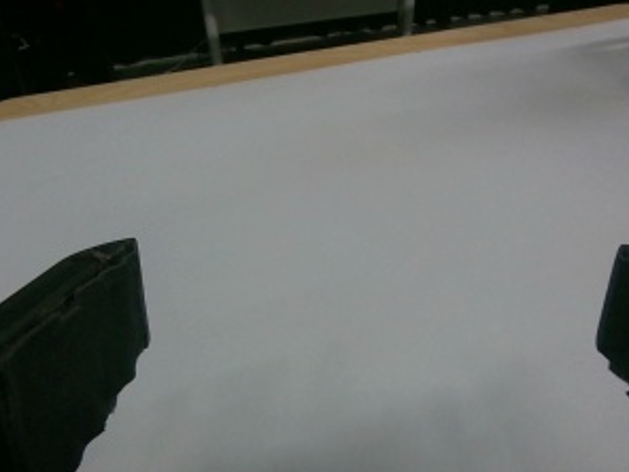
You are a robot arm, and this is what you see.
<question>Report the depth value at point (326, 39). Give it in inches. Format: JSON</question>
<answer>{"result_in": 81.4}</answer>
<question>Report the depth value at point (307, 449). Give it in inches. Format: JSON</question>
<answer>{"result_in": 6.5}</answer>
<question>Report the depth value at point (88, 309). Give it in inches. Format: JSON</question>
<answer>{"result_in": 2.9}</answer>
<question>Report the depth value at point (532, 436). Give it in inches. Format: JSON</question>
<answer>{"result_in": 6.4}</answer>
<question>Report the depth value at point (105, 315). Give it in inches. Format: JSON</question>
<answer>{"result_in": 3.0}</answer>
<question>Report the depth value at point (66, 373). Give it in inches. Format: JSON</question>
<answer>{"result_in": 2.7}</answer>
